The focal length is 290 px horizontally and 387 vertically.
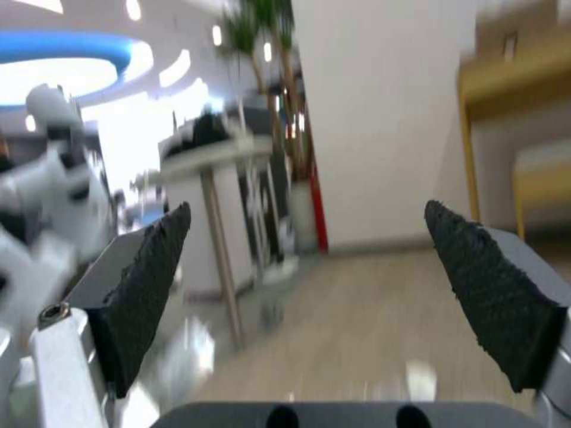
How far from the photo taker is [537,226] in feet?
5.444

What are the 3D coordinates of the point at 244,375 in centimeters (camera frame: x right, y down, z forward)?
(-18.5, 52.9, 125.3)

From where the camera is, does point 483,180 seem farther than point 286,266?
No

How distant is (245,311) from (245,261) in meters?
0.398

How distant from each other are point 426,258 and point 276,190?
1361mm

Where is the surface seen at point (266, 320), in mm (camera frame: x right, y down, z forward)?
(-120, 469, 1704)

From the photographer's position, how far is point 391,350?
1.131 m

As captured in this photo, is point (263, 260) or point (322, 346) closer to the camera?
point (322, 346)

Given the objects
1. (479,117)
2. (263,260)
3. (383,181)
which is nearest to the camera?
(479,117)

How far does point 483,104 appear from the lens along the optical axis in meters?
1.651

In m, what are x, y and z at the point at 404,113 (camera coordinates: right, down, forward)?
(0.811, -0.518, 1.978)

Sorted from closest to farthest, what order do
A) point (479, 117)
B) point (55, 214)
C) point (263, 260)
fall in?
point (55, 214) → point (479, 117) → point (263, 260)

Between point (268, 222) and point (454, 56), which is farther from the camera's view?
point (268, 222)

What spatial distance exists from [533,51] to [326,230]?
60.39 inches

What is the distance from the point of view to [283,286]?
7.175ft

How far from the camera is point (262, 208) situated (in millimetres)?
2596

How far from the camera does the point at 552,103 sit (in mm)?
1532

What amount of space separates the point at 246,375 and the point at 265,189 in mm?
1543

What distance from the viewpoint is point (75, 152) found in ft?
3.905

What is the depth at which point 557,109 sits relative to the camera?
1531 millimetres

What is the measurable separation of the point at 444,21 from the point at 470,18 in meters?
0.138

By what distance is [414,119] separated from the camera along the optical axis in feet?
6.387

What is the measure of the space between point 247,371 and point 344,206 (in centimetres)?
135.5
